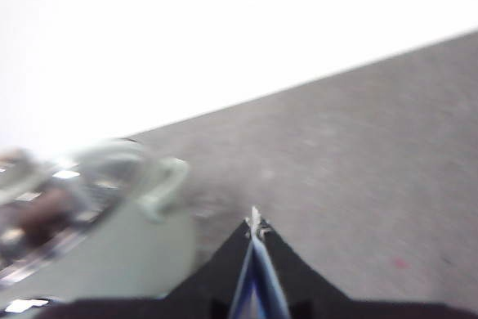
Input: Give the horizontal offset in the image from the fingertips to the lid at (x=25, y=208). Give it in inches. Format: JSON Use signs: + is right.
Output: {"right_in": -9.0}
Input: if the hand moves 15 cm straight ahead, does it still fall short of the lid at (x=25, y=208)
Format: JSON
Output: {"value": true}
